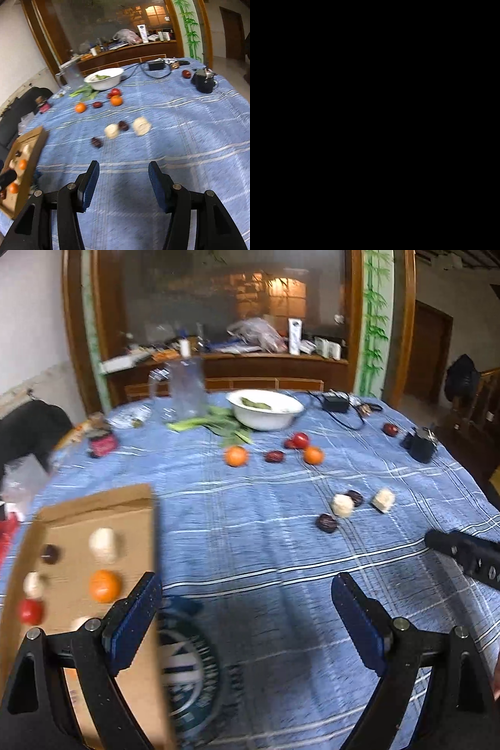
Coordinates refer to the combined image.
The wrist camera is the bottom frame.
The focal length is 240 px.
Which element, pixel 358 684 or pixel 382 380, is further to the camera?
pixel 382 380

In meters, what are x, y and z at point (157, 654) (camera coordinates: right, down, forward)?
(-0.082, 0.134, 0.164)

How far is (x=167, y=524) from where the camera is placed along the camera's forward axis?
279mm

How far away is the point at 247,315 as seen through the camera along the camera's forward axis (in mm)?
865

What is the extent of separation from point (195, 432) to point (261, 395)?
0.174 m

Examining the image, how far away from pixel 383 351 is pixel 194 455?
110.7 cm

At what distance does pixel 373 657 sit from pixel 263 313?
1214 mm

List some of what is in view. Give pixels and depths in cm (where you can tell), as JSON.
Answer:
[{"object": "clear plastic jug", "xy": [187, 389]}, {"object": "cardboard box", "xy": [64, 520], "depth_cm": 26.8}, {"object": "red fruit", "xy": [301, 440], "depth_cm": 39.5}, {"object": "dark fruit", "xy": [274, 457], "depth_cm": 36.8}, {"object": "white bowl", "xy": [266, 408]}]

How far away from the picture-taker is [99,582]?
18.5 cm

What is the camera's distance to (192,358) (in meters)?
0.419

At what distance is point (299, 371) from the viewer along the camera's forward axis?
883mm

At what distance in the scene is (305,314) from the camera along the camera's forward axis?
32.65 inches

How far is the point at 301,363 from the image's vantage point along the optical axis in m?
0.858

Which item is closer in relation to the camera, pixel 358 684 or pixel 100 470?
pixel 358 684

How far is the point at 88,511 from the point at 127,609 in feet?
0.884

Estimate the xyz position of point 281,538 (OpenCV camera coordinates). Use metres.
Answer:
(0.036, 0.044, 0.266)

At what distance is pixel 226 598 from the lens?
210mm

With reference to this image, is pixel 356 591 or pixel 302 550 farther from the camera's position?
pixel 302 550
